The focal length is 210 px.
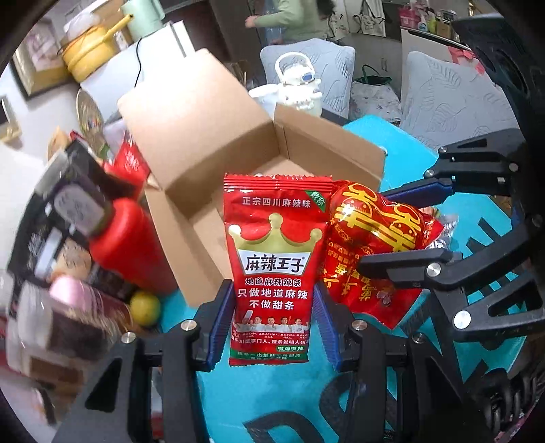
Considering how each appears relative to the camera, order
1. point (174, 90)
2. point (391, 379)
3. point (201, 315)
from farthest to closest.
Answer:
point (174, 90) > point (391, 379) > point (201, 315)

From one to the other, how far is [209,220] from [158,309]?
17.7cm

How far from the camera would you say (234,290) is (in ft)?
0.366

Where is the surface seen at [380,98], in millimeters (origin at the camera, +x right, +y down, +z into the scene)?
(890, -1070, 1277)

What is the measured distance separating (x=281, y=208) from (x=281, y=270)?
3.4 centimetres

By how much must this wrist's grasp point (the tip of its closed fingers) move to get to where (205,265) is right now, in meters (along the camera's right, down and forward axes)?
(-0.079, 0.007, 0.110)

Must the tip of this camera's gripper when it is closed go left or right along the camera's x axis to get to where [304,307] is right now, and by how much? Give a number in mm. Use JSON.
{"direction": "right", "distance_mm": 19}

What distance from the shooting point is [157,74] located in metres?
0.296

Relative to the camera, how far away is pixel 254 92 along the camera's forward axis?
0.400m

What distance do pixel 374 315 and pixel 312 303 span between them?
44 millimetres

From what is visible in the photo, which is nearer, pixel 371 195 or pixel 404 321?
pixel 371 195

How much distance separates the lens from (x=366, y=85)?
1.259m

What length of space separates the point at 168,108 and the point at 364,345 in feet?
1.380

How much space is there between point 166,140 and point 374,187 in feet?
1.093

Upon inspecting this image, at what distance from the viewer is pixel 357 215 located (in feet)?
0.341

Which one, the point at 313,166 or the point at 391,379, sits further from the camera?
the point at 313,166

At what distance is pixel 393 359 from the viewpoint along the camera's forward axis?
0.197 feet

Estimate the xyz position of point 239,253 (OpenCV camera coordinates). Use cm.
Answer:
(-1.7, 1.2, 11.1)

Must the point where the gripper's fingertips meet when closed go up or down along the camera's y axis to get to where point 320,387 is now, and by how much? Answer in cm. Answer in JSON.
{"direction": "down", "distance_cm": 15.1}

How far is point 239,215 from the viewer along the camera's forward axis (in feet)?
0.359

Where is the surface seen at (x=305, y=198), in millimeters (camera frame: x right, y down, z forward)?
(18, -17, 108)

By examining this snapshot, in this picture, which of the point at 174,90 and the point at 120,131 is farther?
the point at 120,131

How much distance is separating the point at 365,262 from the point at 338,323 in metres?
0.039

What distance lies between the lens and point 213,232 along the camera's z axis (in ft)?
1.135

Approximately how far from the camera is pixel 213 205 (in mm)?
375

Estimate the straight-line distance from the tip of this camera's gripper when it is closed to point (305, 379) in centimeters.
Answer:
16.5

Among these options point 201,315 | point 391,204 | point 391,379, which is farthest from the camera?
point 391,379
